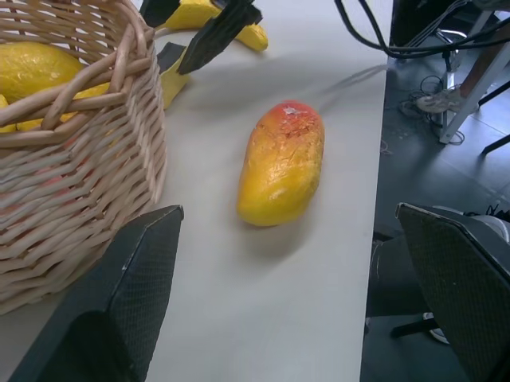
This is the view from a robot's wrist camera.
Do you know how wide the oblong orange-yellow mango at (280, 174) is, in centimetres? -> 4.7
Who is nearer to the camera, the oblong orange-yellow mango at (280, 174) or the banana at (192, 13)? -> oblong orange-yellow mango
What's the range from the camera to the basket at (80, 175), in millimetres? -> 129
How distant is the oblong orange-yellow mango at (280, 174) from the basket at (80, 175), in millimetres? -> 100
